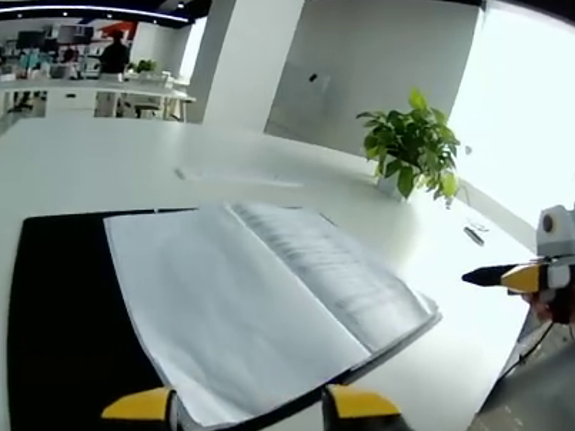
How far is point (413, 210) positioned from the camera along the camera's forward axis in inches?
36.00

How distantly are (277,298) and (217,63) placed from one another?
2.815 m

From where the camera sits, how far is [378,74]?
2.853 m

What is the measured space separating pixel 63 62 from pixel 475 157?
5.201 m

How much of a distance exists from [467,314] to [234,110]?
2.912 m

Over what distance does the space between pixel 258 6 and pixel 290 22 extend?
39.6 cm

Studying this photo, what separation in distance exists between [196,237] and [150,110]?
4082mm

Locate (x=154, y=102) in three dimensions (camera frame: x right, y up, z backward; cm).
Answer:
(-174.8, 160.9, -363.3)

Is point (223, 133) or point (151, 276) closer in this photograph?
point (151, 276)

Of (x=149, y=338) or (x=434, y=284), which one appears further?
(x=434, y=284)

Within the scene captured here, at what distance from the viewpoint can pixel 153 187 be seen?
0.461 m

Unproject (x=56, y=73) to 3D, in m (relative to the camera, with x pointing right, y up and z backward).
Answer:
(-2.927, 2.039, -2.785)

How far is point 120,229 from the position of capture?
326 millimetres

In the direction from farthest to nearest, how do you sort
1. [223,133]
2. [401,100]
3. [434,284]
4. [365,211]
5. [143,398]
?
[401,100] → [223,133] → [365,211] → [434,284] → [143,398]

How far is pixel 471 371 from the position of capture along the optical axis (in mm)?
288

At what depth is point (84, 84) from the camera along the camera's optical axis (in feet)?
6.344

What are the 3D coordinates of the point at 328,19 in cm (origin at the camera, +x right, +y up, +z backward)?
(61.8, 258.9, -332.9)

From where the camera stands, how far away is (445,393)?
24.5 centimetres

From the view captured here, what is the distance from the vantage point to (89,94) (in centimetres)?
177.6

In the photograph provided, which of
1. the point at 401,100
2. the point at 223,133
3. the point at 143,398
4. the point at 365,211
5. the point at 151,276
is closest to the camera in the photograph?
the point at 143,398

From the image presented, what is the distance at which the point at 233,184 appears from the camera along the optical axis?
1.913ft

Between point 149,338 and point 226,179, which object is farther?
point 226,179

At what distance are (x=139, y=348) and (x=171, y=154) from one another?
0.543 metres
